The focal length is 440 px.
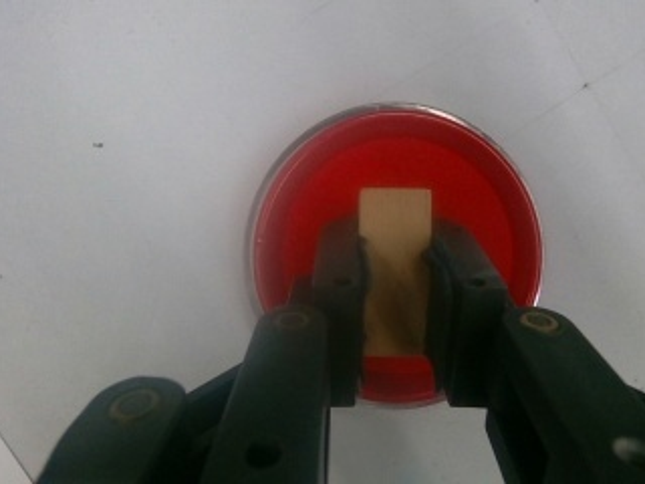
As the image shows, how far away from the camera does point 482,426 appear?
0.419 ft

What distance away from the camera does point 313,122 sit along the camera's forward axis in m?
0.126

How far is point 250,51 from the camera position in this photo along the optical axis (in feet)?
0.412

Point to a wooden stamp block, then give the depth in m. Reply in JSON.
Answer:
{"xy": [394, 265], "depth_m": 0.092}

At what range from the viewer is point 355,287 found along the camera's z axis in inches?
2.95

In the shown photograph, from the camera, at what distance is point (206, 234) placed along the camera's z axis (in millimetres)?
125

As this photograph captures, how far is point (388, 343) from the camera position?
92mm

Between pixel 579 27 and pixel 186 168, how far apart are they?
0.413 feet

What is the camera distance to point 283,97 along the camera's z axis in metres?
0.126

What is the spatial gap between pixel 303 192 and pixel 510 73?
7.4cm

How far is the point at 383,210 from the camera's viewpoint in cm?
9.2

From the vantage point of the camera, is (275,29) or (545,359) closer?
(545,359)

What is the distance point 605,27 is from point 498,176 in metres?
0.067

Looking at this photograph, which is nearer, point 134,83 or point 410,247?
point 410,247

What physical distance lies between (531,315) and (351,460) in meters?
0.080

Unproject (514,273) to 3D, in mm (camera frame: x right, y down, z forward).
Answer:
(52, 8, 115)

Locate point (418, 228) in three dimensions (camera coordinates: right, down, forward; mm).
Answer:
(20, -3, 91)
